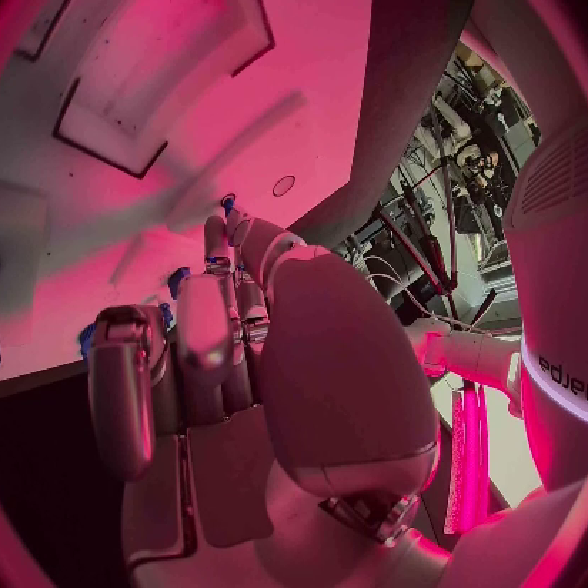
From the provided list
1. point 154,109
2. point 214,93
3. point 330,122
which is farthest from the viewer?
point 330,122

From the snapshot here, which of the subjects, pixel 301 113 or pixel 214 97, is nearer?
pixel 214 97

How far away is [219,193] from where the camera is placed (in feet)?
0.389

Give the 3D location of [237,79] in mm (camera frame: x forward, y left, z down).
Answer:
(64, 25, -79)

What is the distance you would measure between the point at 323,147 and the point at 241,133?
86mm

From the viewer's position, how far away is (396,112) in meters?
0.158

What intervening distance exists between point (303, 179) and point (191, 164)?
0.370 feet

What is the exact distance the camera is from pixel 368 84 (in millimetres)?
110

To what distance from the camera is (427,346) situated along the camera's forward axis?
1.326 ft

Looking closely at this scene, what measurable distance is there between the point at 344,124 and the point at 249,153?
91 millimetres

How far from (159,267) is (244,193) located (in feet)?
0.296

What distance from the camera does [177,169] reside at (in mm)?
85

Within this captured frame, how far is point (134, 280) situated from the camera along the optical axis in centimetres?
13.0

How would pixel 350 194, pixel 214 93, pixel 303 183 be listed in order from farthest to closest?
pixel 350 194, pixel 303 183, pixel 214 93

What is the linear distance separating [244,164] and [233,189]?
1.8cm

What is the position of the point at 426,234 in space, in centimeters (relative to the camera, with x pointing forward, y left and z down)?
(62.6, -50.5, -17.8)

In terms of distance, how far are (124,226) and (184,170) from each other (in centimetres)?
4.8

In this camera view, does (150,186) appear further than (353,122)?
No

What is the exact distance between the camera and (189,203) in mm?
110

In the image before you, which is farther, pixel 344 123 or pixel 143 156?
pixel 344 123

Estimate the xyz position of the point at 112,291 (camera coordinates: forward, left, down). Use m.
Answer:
(0.119, 0.155, -0.001)

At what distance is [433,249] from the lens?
59.7 centimetres

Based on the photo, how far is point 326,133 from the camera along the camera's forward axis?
0.445ft
